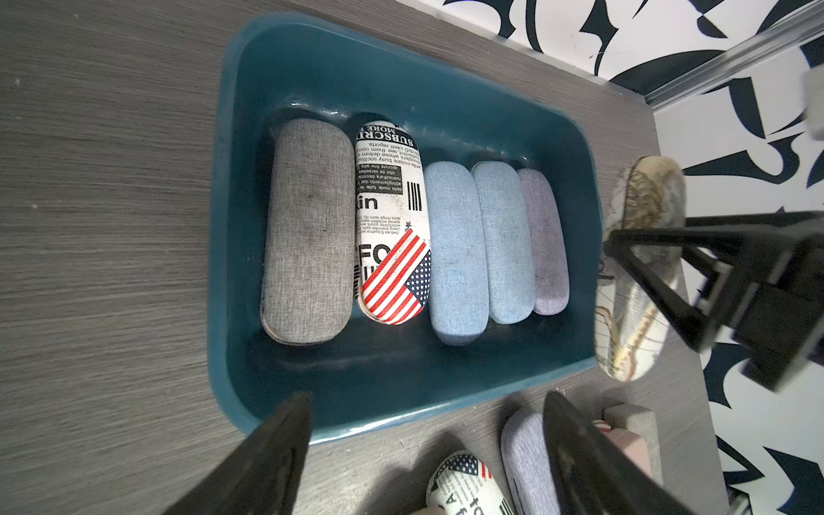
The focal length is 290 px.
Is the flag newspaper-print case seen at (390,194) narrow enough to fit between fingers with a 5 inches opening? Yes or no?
Yes
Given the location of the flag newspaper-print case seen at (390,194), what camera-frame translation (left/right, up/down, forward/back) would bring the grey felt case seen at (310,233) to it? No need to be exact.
2 inches to the right, 1 inch up, 1 inch forward
